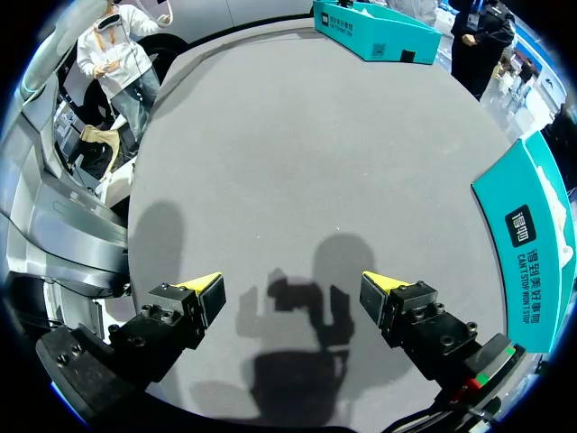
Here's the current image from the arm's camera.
Pixel column 451, row 198 vs pixel column 370, row 70: is the first one farther from the camera? Write 1 for yes and 0 for no.
0
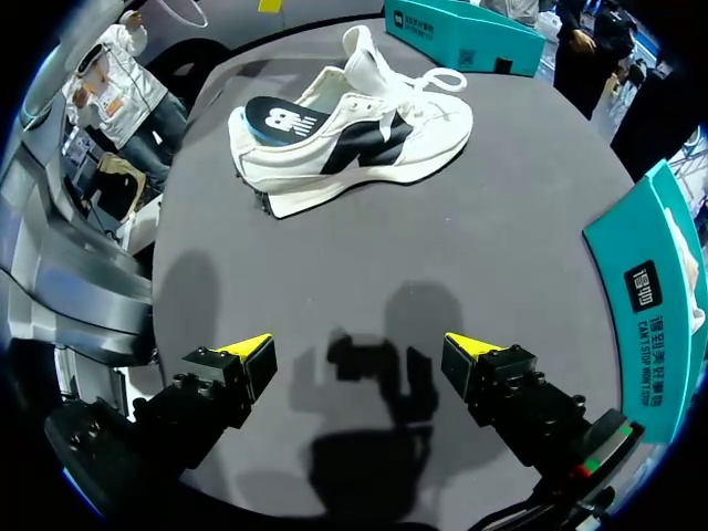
Pixel column 414, row 349 vs pixel column 295, row 242: is the first one farther from the camera? Write 1 for yes and 0 for no.
0
